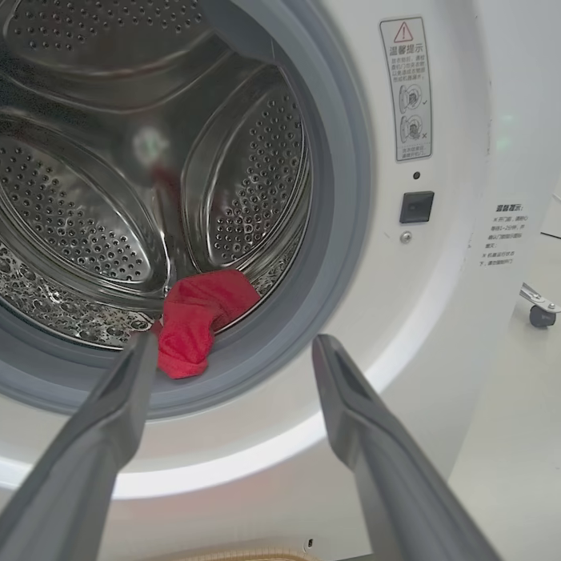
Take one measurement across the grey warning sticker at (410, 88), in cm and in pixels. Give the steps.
Real size: about 2.1 cm
Opposite edges: (391, 91), (431, 85)
Size in pixels = sqrt((431 - 391)^2 + (91 - 85)^2) = 40 px
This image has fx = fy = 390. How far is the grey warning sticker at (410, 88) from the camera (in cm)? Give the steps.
Distance = focal length * real size / size in pixels = 390 * 2.1 / 40 = 20.5 cm
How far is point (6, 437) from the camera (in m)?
0.284
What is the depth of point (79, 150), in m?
0.522
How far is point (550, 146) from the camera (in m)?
0.206
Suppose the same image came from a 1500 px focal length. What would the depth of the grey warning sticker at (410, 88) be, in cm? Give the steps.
Distance = focal length * real size / size in pixels = 1500 * 2.1 / 40 = 78.8 cm
